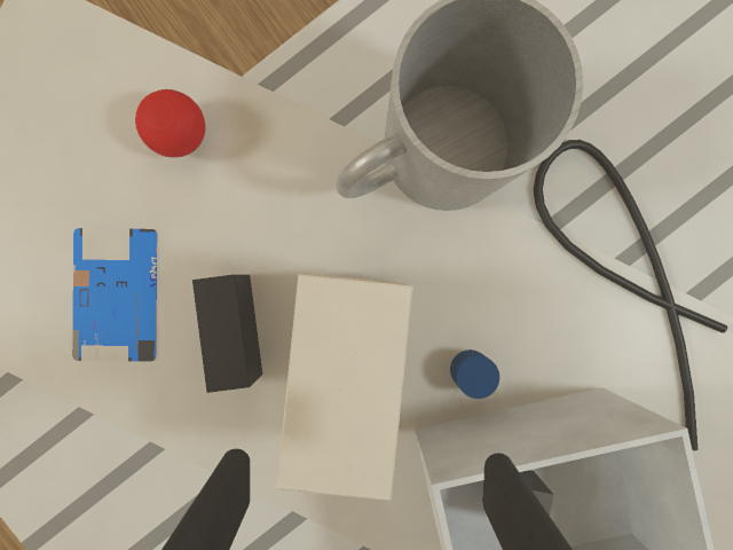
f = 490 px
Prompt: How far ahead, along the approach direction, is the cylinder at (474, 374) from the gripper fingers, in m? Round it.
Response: 0.14 m

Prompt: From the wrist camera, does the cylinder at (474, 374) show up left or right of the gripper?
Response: right

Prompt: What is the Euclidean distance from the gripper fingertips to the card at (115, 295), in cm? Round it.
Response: 24 cm

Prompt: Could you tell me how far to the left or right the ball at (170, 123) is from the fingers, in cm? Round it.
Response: left 11 cm

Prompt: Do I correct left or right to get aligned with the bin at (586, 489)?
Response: right

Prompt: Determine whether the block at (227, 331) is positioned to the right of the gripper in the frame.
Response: no

